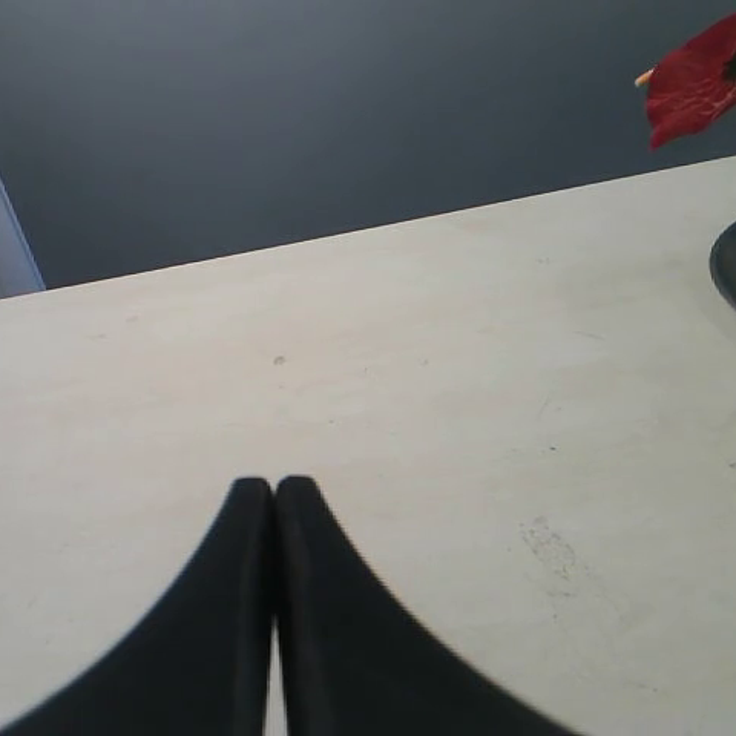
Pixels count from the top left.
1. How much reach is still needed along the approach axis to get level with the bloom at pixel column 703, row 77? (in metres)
roughly 0.362 metres
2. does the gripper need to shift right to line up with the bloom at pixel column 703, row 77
yes
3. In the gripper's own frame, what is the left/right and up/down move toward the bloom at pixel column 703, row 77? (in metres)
right: 0.251 metres, then up: 0.056 metres
